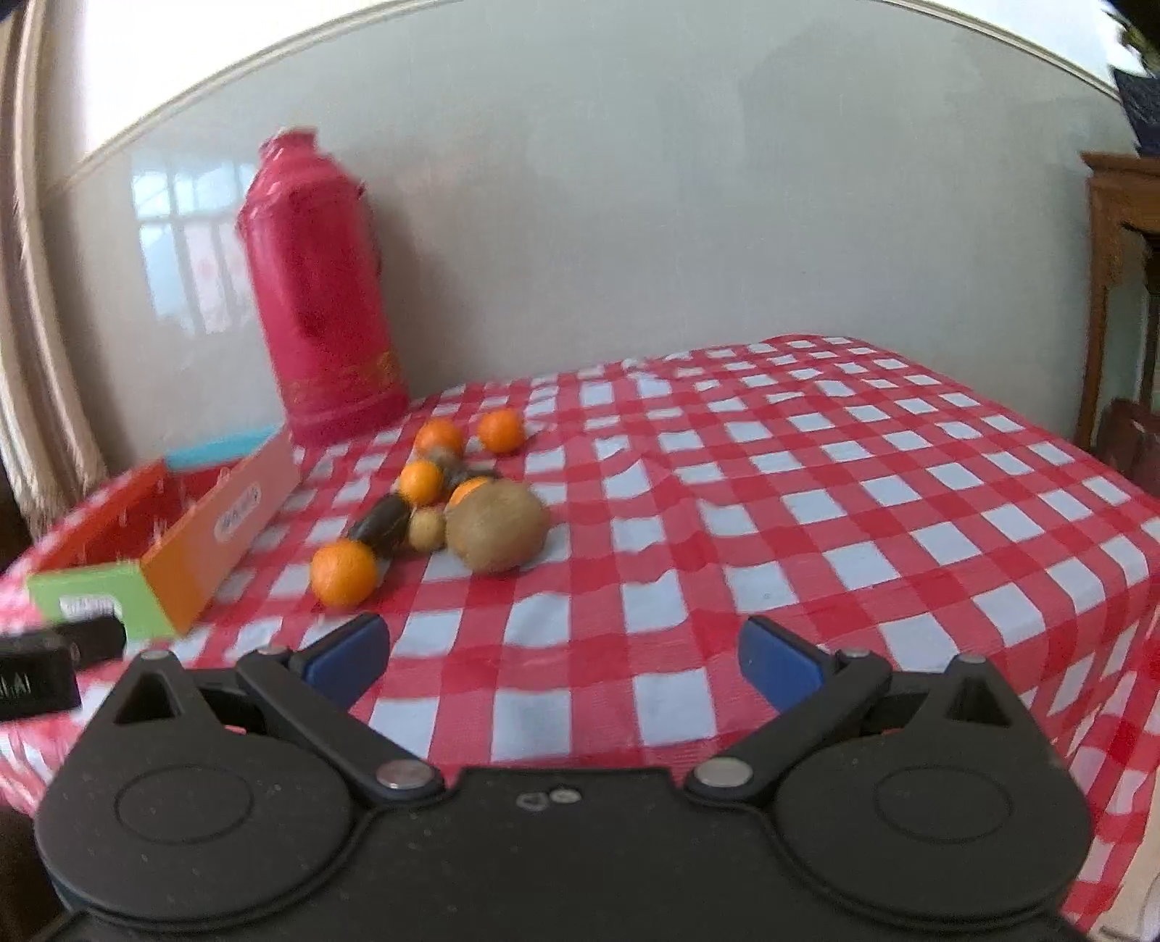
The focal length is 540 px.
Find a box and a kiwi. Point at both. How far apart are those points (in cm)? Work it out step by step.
Box: pixel (135, 577), depth ≈ 24.1 cm
Kiwi: pixel (497, 527), depth ≈ 27.6 cm
Difference in the image plane ≈ 22.2 cm
Depth difference = 27.6 - 24.1 = 3.5 cm
Total distance = √(difference in the image plane² + depth difference²) = √(22.2² + 3.5²) = 22.5 cm
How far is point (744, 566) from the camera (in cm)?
25.9
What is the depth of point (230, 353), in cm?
64.5
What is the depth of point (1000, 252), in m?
0.59
